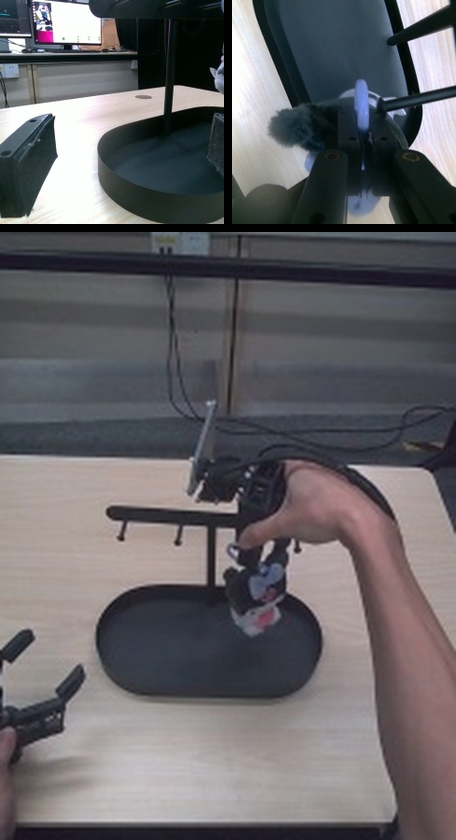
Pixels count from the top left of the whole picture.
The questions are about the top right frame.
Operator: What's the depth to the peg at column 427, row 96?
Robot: ~7.4 cm
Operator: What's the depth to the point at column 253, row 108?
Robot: ~28.5 cm
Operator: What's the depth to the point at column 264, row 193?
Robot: ~6.0 cm
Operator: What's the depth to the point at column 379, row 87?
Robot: ~26.8 cm
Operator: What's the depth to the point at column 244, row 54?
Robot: ~26.4 cm
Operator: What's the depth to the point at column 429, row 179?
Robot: ~6.1 cm
